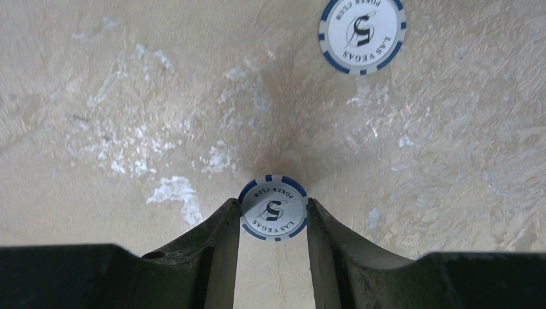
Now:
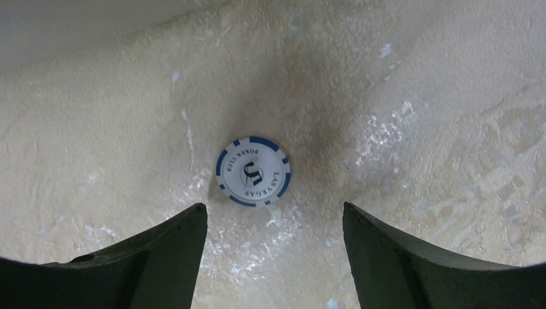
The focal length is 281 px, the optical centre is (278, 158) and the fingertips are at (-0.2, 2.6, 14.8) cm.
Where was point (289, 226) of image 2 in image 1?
[370, 111]
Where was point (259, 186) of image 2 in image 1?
[362, 49]
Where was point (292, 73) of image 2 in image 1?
out of view
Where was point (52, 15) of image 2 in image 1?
out of view
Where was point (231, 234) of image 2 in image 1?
[303, 102]
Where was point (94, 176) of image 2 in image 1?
out of view
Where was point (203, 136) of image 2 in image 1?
out of view
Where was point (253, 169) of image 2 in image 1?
[364, 25]
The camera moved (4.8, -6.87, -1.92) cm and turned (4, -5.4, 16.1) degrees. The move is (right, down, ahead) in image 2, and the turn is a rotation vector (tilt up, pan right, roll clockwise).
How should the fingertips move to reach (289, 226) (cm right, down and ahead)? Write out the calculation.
Same point in image 1: (370, 111)
Lens distortion: small
Without the rotation = (370, 111) rotated by (-4, 5.4, -16.1) degrees = (384, 102)
Parallax in y = 102 - 226 = -124 px
Pixels from centre = 102 - 158 = -56 px
Depth = (focal length * move down - pixels from centre * move ahead) / parallax = (281 * (-6.87) - (-56) * (-1.92)) / (-124) = (-1930.47 - 107.52) / (-124) = -2037.99 / (-124) = 16.4 cm
Right of the camera = (x - centre x) * depth / focal length = (289 - 278) * 16.4 / 281 = 0.6 cm
Down from the camera = (y - centre y) * depth / focal length = (226 - 158) * 16.4 / 281 = 4.0 cm
From the fingertips = (right, down, depth) - fingertips = (0.6, 4.0, 16.4) - (-0.2, 2.6, 14.8) = (0.8, 1.4, 1.6) cm
Is that point where the fingertips would close? no
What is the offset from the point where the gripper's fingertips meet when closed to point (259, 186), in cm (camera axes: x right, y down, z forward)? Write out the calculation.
Same point in image 1: (362, 49)
Lens distortion: small
Without the rotation = (362, 49) rotated by (-4, 5.4, -16.1) degrees = (357, 46)
Parallax in y = 46 - 186 = -140 px
Pixels from centre = 46 - 158 = -112 px
Depth = (focal length * move down - pixels from centre * move ahead) / parallax = (281 * (-6.87) - (-112) * (-1.92)) / (-140) = (-1930.47 - 215.04) / (-140) = -2145.51 / (-140) = 15.3 cm
Right of the camera = (x - centre x) * depth / focal length = (259 - 278) * 15.3 / 281 = -1.0 cm
Down from the camera = (y - centre y) * depth / focal length = (186 - 158) * 15.3 / 281 = 1.5 cm
From the fingertips = (right, down, depth) - fingertips = (-1.0, 1.5, 15.3) - (-0.2, 2.6, 14.8) = (-0.8, -1.1, 0.5) cm
Is that point where the fingertips would close? maybe
